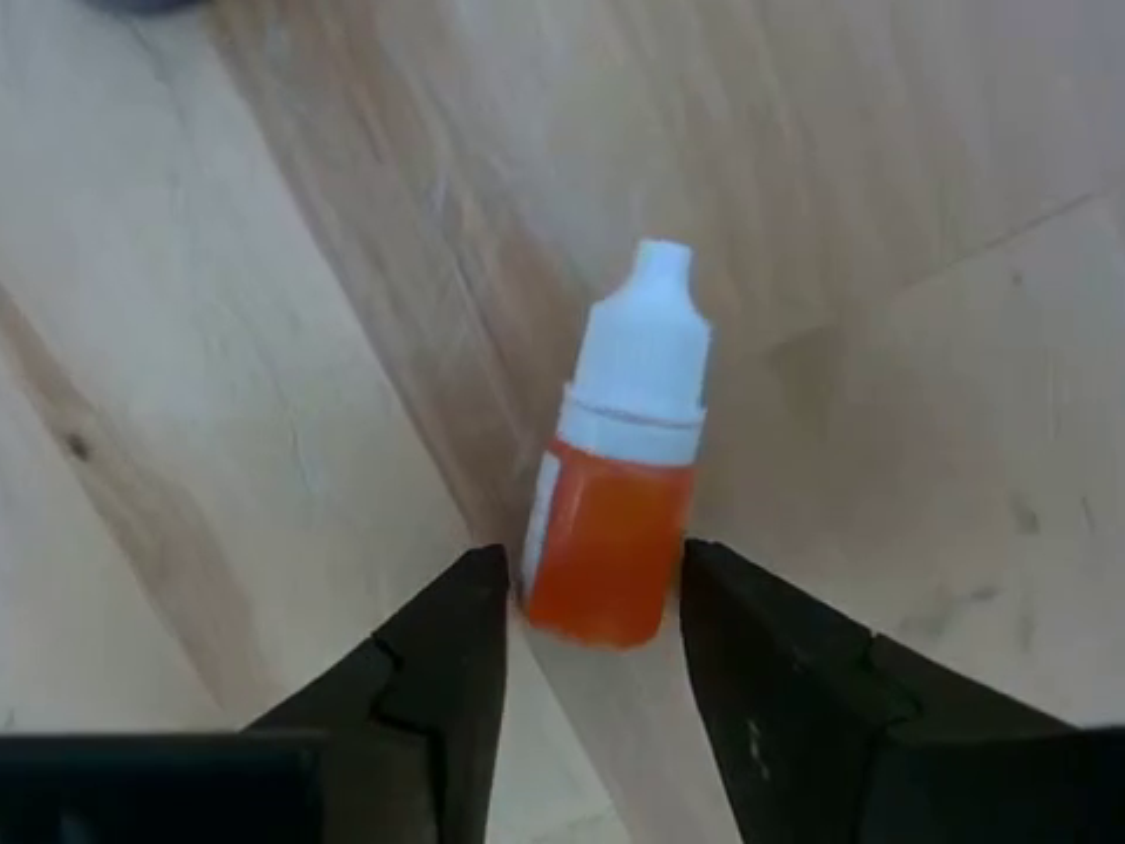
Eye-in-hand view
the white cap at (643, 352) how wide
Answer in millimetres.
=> Somewhere near 15 millimetres.
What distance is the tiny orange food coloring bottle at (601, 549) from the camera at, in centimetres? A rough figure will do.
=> 10 centimetres, roughly.
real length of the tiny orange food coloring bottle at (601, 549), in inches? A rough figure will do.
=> 2 inches, roughly.
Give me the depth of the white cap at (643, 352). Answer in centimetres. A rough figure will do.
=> Close to 9 centimetres.
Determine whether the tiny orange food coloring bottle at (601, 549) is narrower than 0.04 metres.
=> yep
